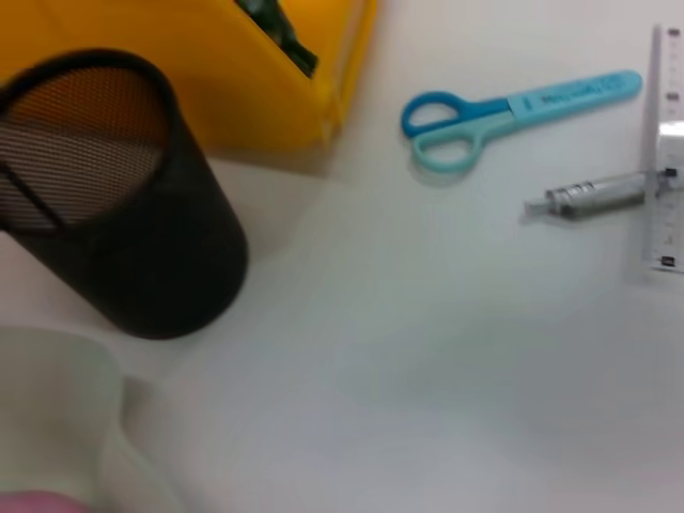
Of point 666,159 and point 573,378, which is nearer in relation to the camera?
point 573,378

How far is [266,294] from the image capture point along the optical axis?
311mm

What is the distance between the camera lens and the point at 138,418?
291 mm

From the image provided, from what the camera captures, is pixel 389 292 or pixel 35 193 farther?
pixel 389 292

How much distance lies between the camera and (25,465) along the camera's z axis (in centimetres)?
28.6

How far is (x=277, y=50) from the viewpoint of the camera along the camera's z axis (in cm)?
26.6

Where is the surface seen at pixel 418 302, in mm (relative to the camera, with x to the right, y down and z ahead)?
(39, 20, 300)

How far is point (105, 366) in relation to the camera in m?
0.25

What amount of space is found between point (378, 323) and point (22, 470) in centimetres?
16.8

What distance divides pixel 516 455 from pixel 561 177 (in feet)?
0.45

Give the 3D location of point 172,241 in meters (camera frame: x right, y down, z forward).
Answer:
(-0.062, -0.007, 0.251)

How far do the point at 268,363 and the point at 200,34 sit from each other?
0.14 m

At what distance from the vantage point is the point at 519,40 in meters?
0.36

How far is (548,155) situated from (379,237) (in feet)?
0.31

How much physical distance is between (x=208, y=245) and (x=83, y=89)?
79 mm

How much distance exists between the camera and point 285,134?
321 millimetres

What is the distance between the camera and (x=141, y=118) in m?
0.28

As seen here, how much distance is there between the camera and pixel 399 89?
1.177 ft

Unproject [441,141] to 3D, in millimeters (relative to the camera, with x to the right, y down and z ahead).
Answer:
(55, -60, 335)

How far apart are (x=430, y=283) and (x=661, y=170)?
118 mm

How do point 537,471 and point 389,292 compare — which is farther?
point 389,292
